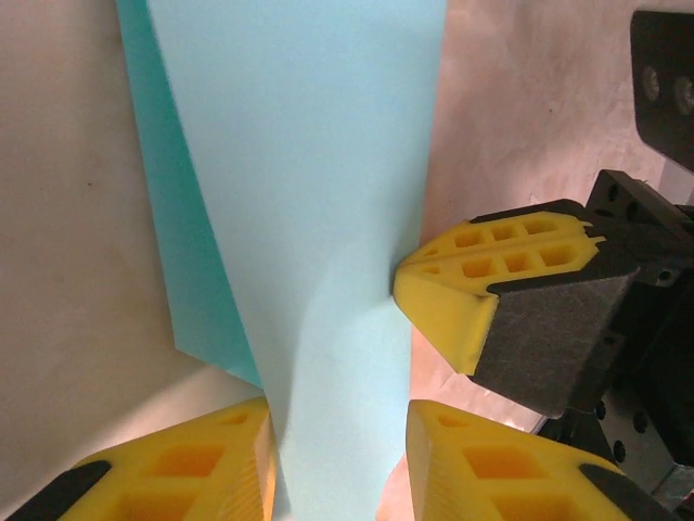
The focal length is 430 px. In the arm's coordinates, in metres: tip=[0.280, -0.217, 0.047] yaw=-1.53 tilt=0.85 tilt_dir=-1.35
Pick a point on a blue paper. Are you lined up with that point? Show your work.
Blue paper: pixel (206, 320)
Spot straight below the gripper: (250, 364)
Gap right in the image ≈ -0.011 m
Gap up in the image ≈ 0.016 m
Image right, in the arm's axes = (cos(yaw), sin(yaw)) = (cos(-1.53), sin(-1.53)) = (0.041, -0.999)
Image up, in the arm's axes = (-sin(yaw), cos(yaw)) = (0.999, 0.041)
Move = gap right * image right + gap up * image up = -0.011 * (0.041, -0.999) + 0.016 * (0.999, 0.041) = (0.016, 0.012) m
Goal = tip + move = (0.280, -0.217) + (0.016, 0.012) = (0.296, -0.205) m
Length of the move = sqrt(0.016^2 + 0.012^2) = 0.02000 m
Lined up (within 0.02 m)? 0.02000 >= 0.02, so no
